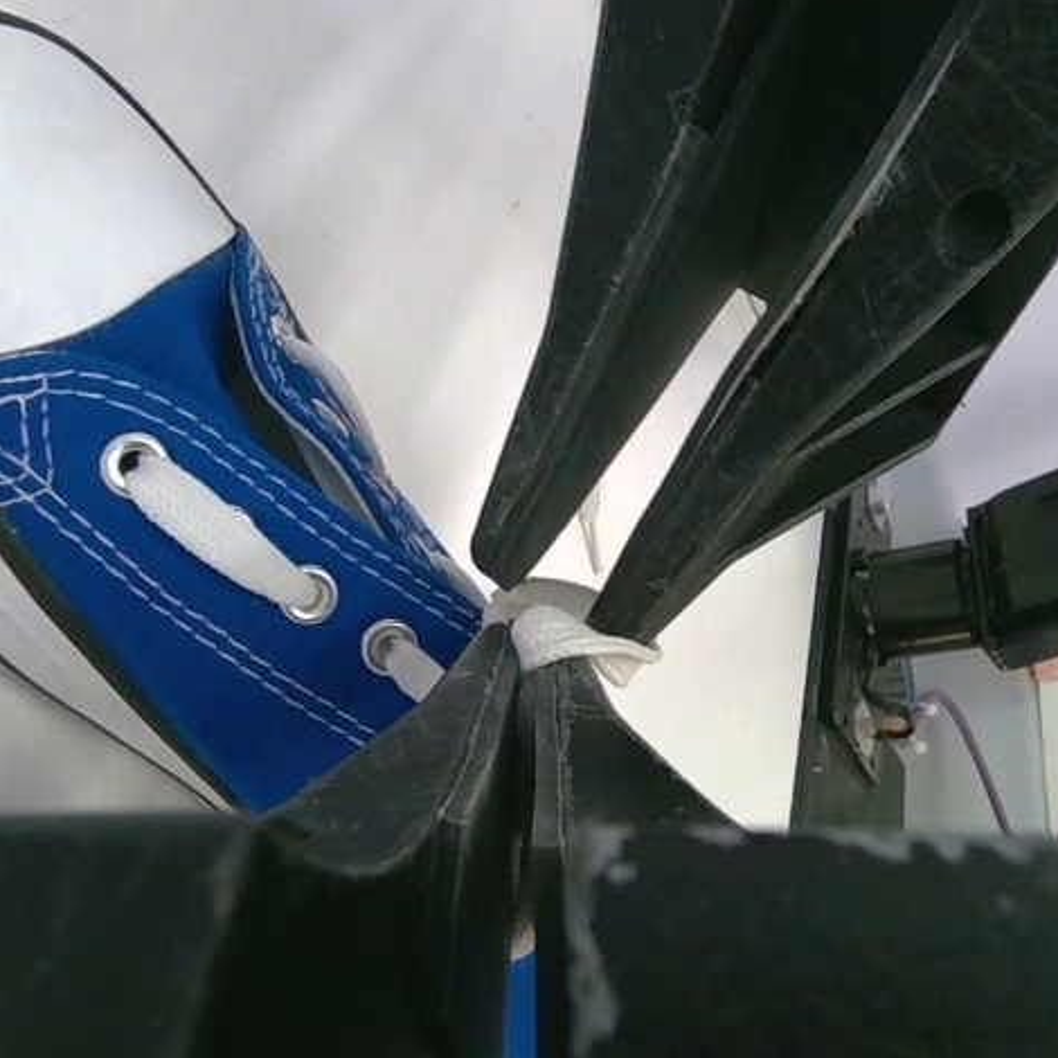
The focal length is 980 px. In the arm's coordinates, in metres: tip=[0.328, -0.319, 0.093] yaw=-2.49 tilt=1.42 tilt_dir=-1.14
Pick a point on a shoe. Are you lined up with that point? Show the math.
Shoe: pixel (75, 419)
Where the gripper would land if lowered straight down: (379, 675)
Error right in the picture ≈ -0.056 m
Error up in the picture ≈ 0.027 m
Picture right, in the arm's axes = (cos(yaw), sin(yaw)) = (cos(-2.49), sin(-2.49)) = (-0.795, -0.606)
Picture up, in the arm's axes = (-sin(yaw), cos(yaw)) = (0.606, -0.795)
Move = error right * picture right + error up * picture up = -0.056 * (-0.795, -0.606) + 0.027 * (0.606, -0.795) = (0.061, 0.012) m
Goal = tip + move = (0.328, -0.319) + (0.061, 0.012) = (0.389, -0.307) m
Length of the move = sqrt(0.061^2 + 0.012^2) = 0.062 m
Lined up (within 0.02 m)? 0.062 >= 0.02, so no
